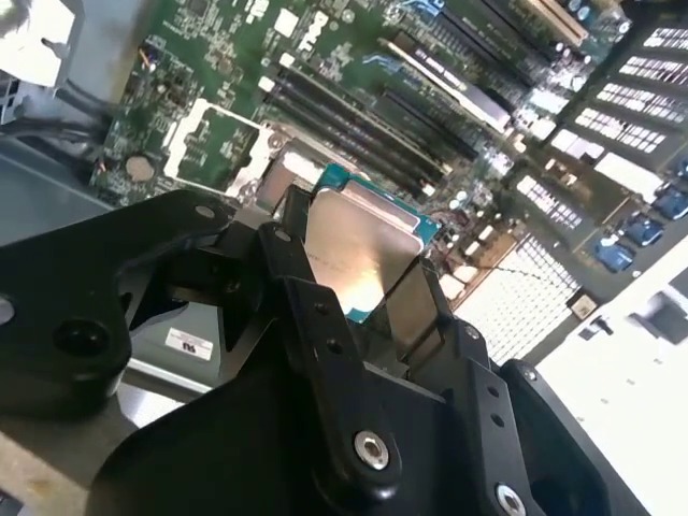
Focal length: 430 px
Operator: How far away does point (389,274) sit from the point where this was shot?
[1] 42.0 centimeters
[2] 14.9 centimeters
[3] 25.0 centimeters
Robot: 2
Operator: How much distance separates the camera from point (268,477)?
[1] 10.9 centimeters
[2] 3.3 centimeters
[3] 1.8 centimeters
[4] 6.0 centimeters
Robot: 4
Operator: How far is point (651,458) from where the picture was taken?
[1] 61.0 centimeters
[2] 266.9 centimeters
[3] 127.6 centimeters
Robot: 1
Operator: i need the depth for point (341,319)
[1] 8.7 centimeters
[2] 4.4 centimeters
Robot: 1
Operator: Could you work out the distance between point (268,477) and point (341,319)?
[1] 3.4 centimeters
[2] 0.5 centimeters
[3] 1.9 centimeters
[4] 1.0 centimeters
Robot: 1
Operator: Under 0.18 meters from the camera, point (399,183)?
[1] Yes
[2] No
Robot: 2
